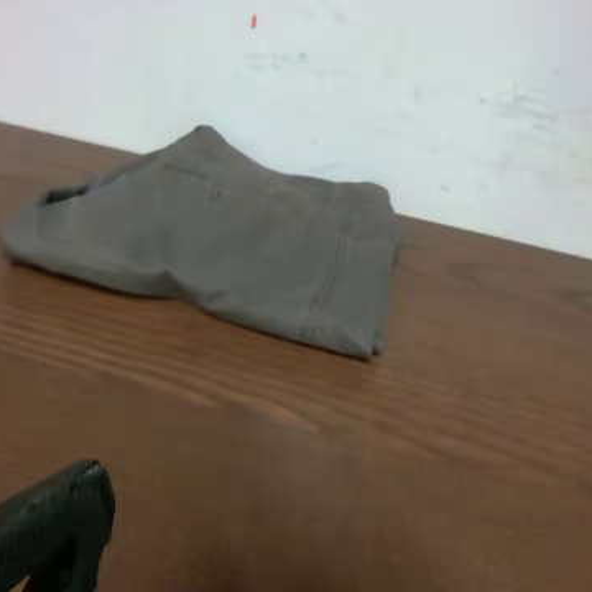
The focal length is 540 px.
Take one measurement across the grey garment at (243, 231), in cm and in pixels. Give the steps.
Physical span ≈ 26.8 cm
Opposite edges: (83, 186), (390, 273)
Span in pixels = √((390 − 83)² + (273 − 186)²) = 319 px
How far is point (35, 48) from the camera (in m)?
0.548
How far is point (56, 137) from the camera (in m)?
0.600
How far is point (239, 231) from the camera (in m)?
0.423
